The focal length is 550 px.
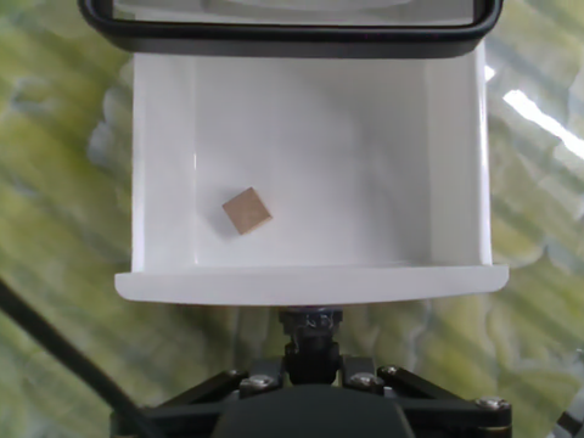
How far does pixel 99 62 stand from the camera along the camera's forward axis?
0.340 m

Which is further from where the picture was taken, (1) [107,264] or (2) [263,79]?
(1) [107,264]

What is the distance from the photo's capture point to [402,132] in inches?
11.68

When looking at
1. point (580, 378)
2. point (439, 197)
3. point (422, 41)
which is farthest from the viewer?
point (580, 378)

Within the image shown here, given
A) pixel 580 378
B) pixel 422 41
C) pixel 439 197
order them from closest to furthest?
pixel 422 41 < pixel 439 197 < pixel 580 378

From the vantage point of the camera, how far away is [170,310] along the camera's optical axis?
1.081 feet

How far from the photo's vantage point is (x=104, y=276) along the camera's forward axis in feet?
1.089

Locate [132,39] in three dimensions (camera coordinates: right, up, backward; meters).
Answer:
(-0.064, 0.072, -0.226)

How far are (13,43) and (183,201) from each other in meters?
0.162

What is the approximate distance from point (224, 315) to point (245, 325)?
14mm

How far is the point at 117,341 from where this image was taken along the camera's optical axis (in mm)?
329

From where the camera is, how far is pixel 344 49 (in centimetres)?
23.0

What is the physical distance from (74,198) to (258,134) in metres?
0.122

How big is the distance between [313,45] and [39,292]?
0.221 m

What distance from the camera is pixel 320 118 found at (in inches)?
11.71

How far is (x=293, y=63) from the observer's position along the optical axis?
0.982 feet

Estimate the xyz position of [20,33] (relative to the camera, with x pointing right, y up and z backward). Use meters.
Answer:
(-0.164, 0.112, -0.342)

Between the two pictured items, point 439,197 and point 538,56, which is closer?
point 439,197

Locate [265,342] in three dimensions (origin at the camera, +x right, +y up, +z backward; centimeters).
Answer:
(-1.5, -7.3, -32.7)

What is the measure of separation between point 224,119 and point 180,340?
131 millimetres

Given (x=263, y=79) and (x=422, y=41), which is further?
(x=263, y=79)

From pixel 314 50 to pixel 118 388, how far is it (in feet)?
0.733

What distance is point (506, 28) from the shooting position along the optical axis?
0.333 m
